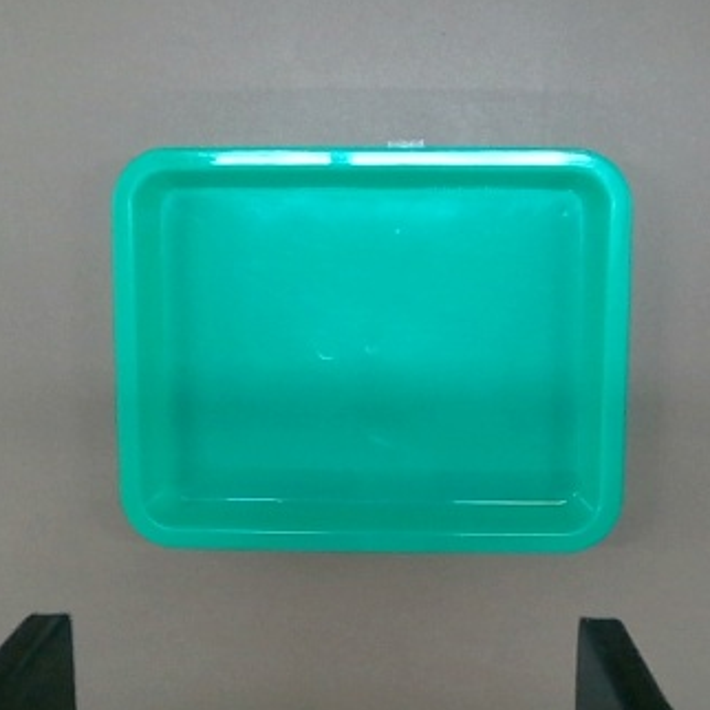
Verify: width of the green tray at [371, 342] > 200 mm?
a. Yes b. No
a
